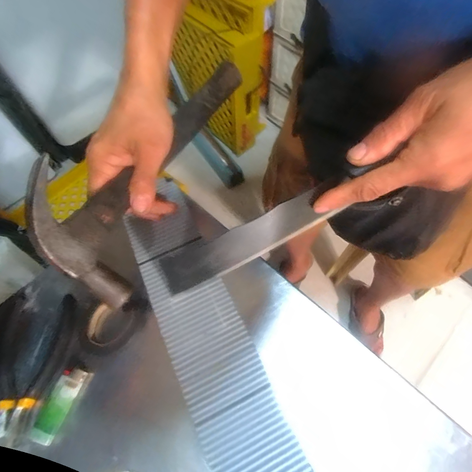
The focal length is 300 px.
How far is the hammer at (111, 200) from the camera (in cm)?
30.1
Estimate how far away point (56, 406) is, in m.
0.255
